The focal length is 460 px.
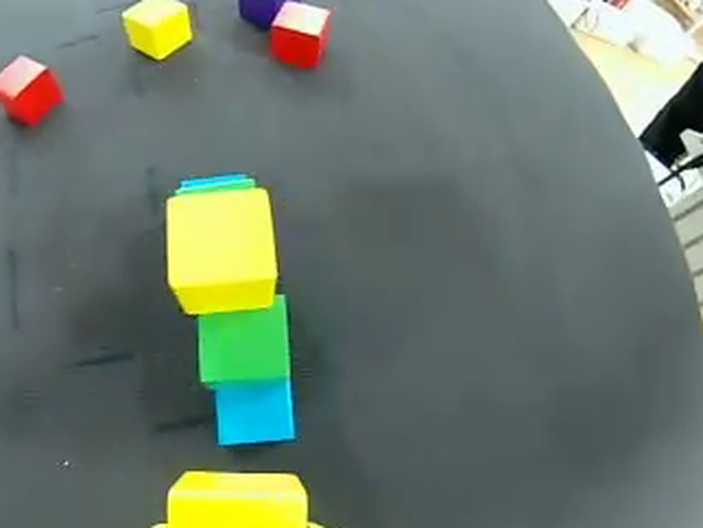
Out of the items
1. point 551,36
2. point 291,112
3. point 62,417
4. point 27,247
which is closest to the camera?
point 62,417

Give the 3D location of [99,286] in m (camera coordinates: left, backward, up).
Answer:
(0.123, -0.203, -0.008)

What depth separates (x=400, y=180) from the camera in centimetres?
26.0

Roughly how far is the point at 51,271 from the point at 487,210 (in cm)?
24.5

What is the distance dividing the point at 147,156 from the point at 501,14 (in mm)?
327

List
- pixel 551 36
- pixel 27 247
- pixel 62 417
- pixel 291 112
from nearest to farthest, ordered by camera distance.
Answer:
pixel 62 417
pixel 27 247
pixel 291 112
pixel 551 36

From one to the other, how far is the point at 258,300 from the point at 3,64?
29.4 cm

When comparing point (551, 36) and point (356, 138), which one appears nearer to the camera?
point (356, 138)

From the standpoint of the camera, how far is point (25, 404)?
0.568ft

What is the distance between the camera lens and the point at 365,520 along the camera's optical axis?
18.9cm

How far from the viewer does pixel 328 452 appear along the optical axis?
19.8 centimetres

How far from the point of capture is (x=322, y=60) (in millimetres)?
285

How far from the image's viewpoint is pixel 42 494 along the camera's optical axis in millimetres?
159

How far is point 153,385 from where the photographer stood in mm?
192

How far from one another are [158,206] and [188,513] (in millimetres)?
179

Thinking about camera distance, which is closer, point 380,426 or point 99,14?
point 380,426

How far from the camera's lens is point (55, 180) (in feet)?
0.720

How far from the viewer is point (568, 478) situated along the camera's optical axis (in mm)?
219

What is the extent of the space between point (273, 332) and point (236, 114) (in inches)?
6.18

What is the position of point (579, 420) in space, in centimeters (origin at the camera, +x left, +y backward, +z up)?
(-13.6, -23.2, -7.9)

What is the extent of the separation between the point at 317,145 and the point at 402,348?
0.121 m

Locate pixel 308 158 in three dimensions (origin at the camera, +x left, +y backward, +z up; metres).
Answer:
(0.022, -0.253, 0.059)
